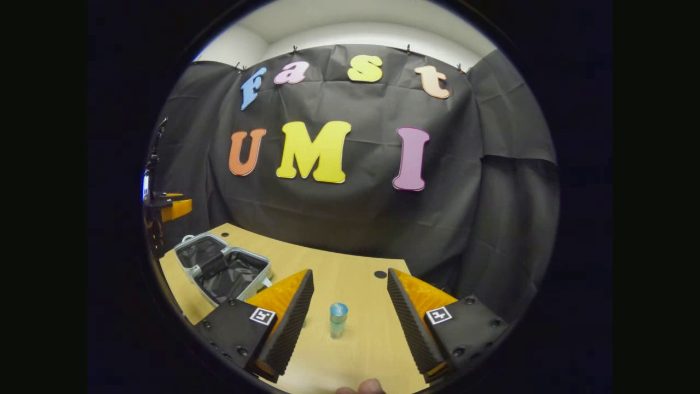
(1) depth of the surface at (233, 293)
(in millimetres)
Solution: Approximately 362mm.
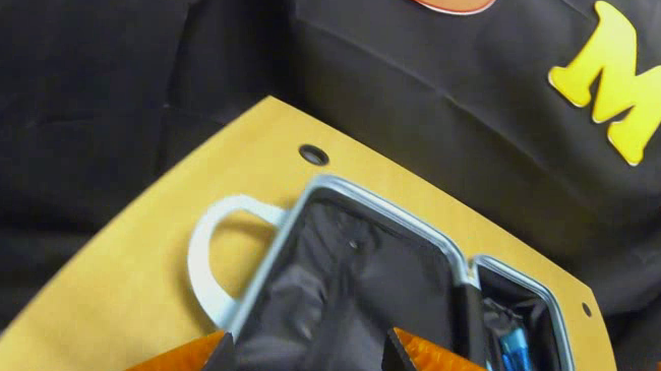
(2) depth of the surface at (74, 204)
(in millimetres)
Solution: Approximately 576mm.
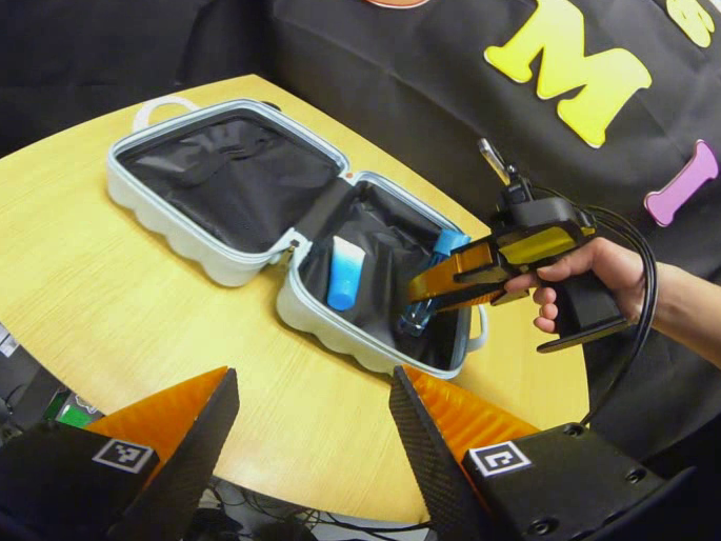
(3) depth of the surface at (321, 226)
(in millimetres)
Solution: Approximately 362mm.
